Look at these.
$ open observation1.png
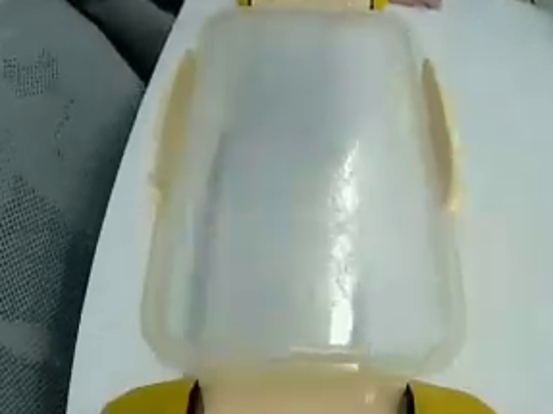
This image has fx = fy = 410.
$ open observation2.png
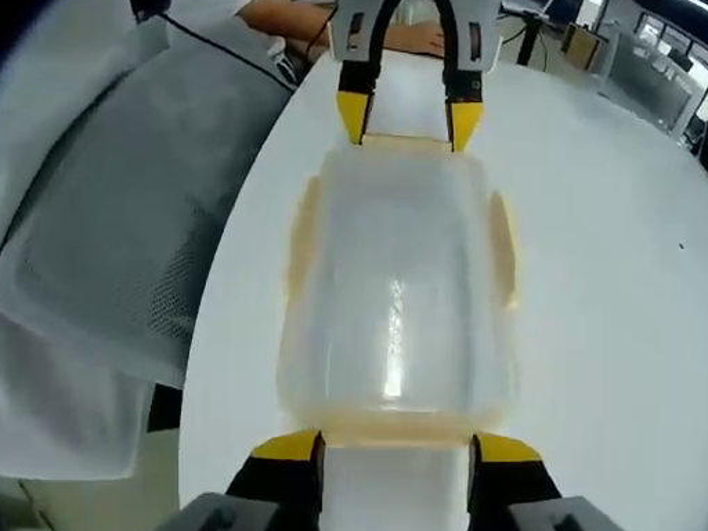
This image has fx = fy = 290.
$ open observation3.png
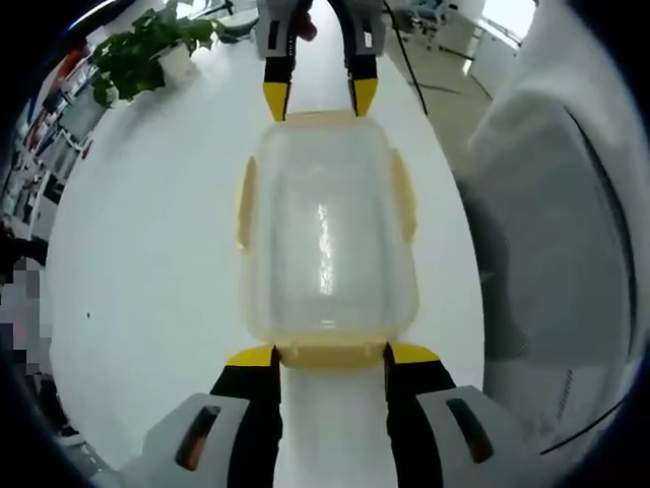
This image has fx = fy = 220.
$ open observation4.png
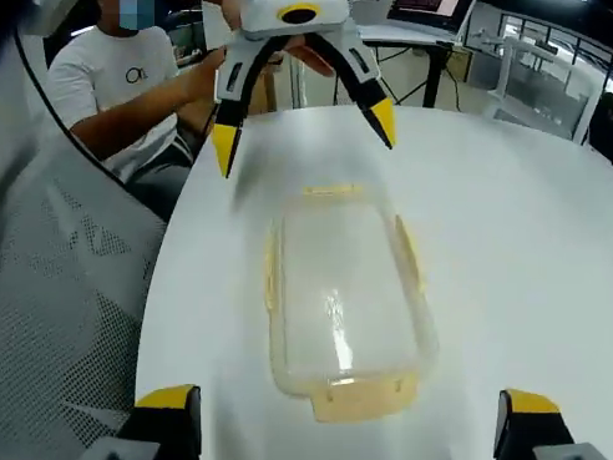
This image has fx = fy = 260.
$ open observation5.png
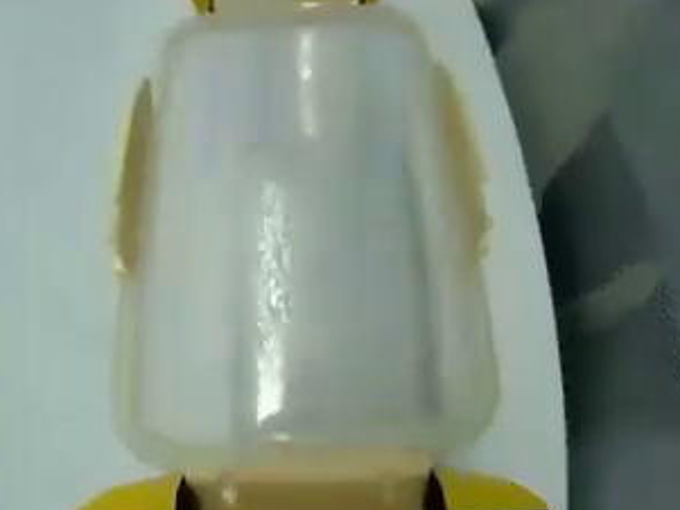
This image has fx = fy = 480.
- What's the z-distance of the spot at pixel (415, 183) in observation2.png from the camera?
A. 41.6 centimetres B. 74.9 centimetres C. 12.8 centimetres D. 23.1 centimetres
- D
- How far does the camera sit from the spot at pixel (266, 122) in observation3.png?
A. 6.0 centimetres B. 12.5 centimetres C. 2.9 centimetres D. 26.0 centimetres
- D
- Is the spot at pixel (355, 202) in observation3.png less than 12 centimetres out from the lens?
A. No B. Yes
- A
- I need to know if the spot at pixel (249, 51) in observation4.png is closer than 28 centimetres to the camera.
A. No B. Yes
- B
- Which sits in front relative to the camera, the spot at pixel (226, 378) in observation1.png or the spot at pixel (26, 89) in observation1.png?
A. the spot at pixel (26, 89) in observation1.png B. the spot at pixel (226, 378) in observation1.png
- B
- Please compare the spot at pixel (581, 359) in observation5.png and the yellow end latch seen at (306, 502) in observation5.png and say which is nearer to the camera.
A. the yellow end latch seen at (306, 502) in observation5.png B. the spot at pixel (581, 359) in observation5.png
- A
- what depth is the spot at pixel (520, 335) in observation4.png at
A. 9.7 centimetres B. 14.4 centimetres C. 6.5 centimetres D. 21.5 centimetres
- B
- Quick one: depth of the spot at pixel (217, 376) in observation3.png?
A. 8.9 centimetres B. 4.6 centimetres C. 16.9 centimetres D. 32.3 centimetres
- C
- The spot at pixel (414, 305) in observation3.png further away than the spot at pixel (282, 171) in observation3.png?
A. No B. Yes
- A
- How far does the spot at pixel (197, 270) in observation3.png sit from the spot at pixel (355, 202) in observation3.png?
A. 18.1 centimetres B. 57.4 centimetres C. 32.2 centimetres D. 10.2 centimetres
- A
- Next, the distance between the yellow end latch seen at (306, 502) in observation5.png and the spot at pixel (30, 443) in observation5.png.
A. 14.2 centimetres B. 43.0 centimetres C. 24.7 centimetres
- C
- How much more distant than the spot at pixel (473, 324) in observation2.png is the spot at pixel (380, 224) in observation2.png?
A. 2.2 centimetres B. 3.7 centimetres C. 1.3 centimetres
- B
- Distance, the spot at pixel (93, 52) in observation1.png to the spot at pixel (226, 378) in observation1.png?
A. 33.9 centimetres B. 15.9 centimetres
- A
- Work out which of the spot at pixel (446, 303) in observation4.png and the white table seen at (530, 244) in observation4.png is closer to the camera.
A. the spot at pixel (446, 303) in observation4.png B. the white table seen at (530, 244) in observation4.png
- A
